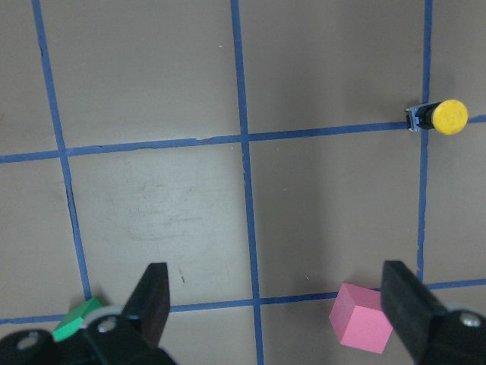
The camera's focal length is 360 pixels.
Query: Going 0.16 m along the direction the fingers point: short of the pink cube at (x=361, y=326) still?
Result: yes
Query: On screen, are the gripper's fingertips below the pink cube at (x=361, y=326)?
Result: no
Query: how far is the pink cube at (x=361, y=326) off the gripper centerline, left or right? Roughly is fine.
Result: 13 cm to the right
